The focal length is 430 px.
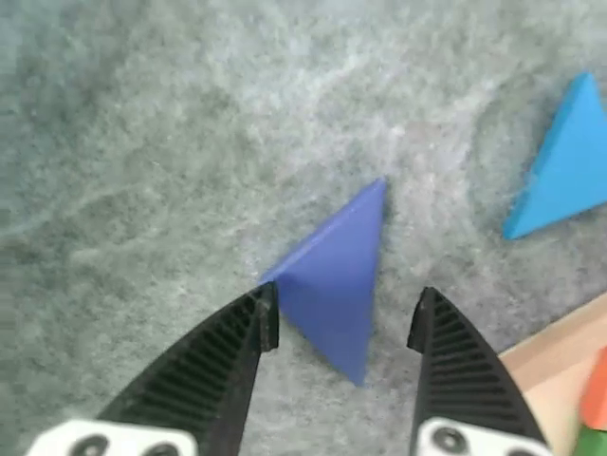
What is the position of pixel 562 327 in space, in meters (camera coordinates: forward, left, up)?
(0.136, -0.083, -0.033)

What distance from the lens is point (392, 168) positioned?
0.411 feet

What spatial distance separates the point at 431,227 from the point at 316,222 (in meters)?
0.035

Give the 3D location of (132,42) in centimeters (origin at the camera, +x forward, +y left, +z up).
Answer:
(11.6, 4.5, 4.8)

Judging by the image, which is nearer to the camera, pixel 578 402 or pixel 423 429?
pixel 423 429

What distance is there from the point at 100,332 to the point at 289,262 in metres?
0.067

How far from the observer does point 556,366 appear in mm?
135

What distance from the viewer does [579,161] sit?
4.70 inches

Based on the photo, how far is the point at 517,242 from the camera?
0.133 meters

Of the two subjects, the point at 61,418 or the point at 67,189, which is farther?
the point at 61,418

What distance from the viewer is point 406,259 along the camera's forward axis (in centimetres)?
13.3

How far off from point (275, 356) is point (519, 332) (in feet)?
0.261

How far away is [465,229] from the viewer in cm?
13.1

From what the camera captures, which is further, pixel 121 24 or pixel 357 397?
pixel 357 397

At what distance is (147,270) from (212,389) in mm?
58

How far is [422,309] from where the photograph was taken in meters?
0.113

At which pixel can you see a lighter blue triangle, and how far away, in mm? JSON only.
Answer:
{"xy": [564, 166], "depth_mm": 120}

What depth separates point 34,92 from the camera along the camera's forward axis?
119mm

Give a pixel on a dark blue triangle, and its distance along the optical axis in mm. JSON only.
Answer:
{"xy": [337, 286], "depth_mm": 123}
